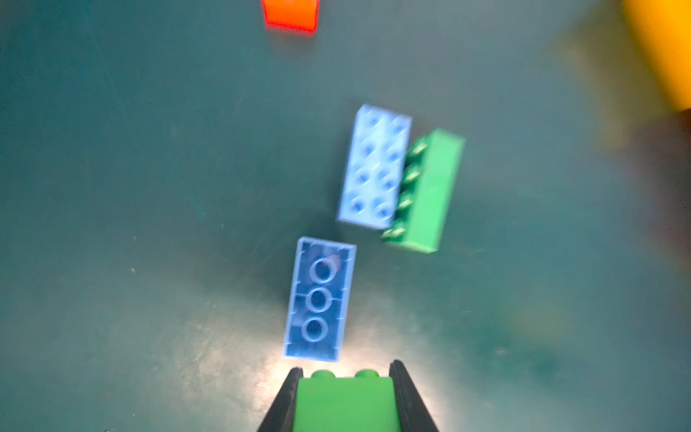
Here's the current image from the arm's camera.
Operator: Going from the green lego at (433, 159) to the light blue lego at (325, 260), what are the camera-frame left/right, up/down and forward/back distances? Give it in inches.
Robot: left 2.5 inches, down 2.2 inches, back 0.1 inches
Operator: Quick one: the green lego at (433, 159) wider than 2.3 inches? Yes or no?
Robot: no
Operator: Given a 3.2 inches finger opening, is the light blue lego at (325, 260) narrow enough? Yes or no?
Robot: yes
